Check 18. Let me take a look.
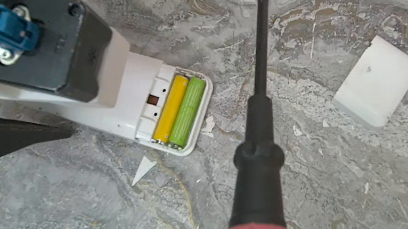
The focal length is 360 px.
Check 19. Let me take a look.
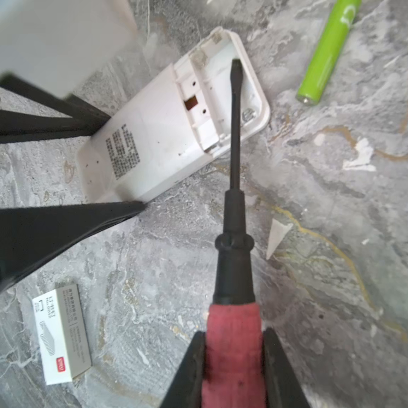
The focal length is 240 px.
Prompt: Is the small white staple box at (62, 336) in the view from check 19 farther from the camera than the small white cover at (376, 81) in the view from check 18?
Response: no

